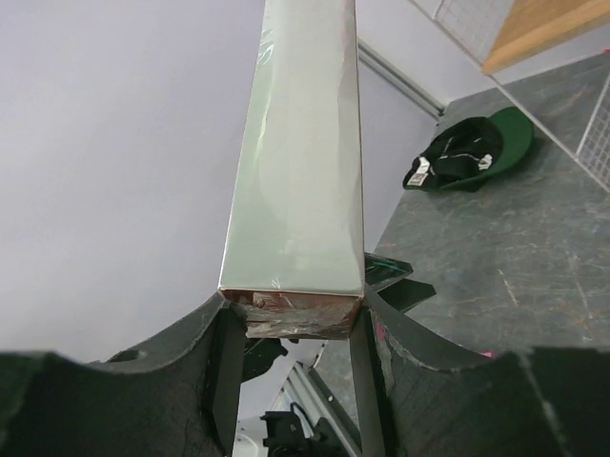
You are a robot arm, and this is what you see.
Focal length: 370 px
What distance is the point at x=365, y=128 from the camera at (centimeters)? about 90.2 centimeters
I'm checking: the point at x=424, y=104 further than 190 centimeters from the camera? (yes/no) no
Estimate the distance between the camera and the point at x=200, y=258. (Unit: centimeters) about 81.9 centimeters
